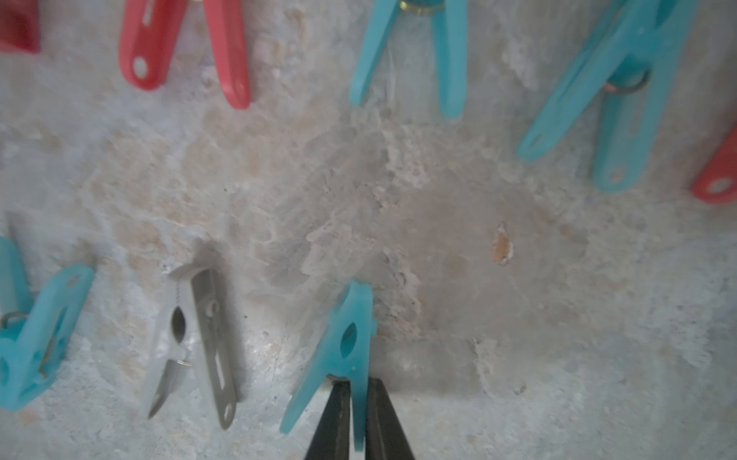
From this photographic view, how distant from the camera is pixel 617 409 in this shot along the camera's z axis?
0.102 metres

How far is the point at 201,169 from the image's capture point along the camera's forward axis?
0.272 ft

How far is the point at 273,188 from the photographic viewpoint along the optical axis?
0.084m

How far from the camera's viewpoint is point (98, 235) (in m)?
0.088

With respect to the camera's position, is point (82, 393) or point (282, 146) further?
point (82, 393)

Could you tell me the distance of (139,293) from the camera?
3.66 inches

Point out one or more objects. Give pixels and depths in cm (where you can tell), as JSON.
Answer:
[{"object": "teal peg", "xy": [342, 346]}, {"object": "red clothespin", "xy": [17, 28]}, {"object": "desk", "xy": [518, 318], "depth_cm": 9.3}]

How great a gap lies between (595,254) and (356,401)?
0.092 metres

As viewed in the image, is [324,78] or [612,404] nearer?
[324,78]

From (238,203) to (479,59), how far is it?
0.084 metres

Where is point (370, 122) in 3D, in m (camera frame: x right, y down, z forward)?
(0.004, -0.034, 0.079)

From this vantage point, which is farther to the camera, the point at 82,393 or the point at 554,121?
the point at 82,393

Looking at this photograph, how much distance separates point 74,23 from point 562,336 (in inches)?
7.20

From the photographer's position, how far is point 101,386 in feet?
0.336

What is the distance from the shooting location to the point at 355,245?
0.288 ft

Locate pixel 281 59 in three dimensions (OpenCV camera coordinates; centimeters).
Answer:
(-2.3, -5.0, 7.6)

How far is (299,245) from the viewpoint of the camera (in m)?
0.088
